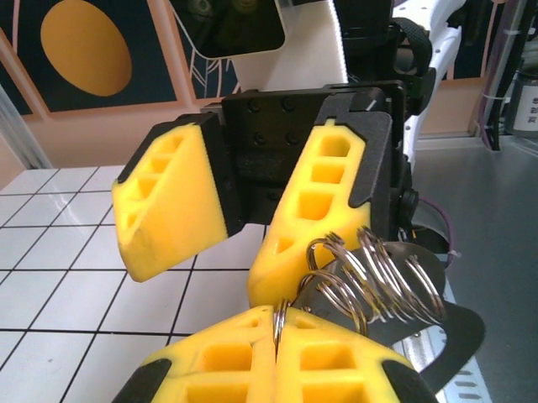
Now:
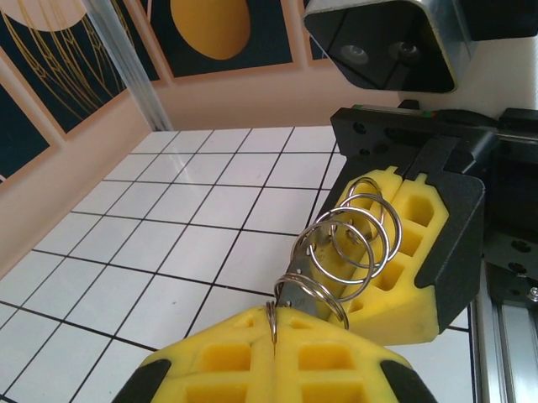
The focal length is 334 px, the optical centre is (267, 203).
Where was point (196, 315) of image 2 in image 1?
[77, 369]
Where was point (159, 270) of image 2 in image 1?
[32, 326]
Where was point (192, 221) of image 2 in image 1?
[74, 266]
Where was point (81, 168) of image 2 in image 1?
out of view
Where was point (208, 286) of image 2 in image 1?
[91, 335]
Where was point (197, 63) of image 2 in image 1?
[75, 98]
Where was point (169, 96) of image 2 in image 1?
[45, 131]
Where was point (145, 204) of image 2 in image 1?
[16, 251]
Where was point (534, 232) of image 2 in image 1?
moved
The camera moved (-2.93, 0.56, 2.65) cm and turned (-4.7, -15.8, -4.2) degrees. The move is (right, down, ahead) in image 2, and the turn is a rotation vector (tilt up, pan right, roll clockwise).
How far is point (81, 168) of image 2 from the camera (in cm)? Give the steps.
In image 1: out of view, so can't triangulate
Depth ≈ 72.6 cm
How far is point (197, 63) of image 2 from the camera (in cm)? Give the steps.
In image 1: (75, 98)
Lens distortion: small
Corrected for the turn = (75, 98) rotated by (4.7, 15.8, 4.2) degrees = (188, 70)
Disparity in x = 188 - 197 = -9 px, too small to triangulate
Depth ≈ 75.7 cm
